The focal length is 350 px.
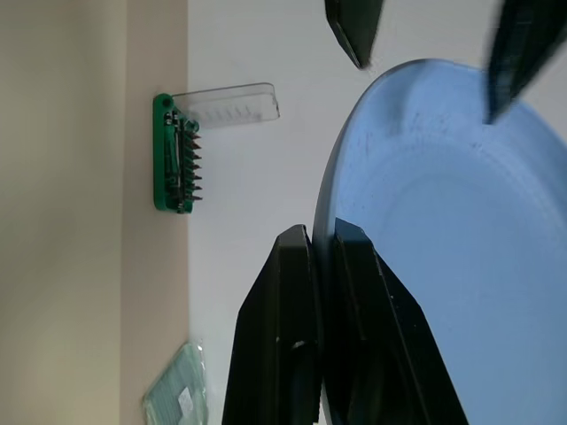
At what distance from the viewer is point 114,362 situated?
329 millimetres

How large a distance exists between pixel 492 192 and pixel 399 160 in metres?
0.06

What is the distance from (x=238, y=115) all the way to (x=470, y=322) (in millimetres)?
465

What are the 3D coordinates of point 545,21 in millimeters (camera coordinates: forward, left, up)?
(93, -71, 51)

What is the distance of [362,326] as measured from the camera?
6.1cm

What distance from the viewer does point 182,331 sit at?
0.51m

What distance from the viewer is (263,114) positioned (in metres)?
0.54

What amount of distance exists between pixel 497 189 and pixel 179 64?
0.51m

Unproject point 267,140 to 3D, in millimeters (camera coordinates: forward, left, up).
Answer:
(558, 19, 115)

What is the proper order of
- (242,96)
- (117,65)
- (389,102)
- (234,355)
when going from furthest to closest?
(242,96)
(117,65)
(389,102)
(234,355)

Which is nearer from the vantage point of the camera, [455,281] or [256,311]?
[256,311]

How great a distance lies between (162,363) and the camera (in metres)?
0.44

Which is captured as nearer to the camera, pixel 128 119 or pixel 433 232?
pixel 433 232

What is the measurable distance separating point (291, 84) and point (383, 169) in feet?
1.55

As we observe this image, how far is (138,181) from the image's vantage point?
40.1 cm

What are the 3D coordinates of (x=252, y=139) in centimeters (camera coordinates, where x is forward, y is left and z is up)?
(56.0, 4.2, 11.7)

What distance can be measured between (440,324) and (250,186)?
44.8cm

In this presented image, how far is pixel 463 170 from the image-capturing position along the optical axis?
15.8cm

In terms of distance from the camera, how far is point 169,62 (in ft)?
1.67

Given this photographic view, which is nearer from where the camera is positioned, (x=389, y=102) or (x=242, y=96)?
(x=389, y=102)

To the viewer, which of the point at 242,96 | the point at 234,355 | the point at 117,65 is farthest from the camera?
the point at 242,96

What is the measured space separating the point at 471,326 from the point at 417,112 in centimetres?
8.6

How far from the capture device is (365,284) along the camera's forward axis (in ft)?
0.22
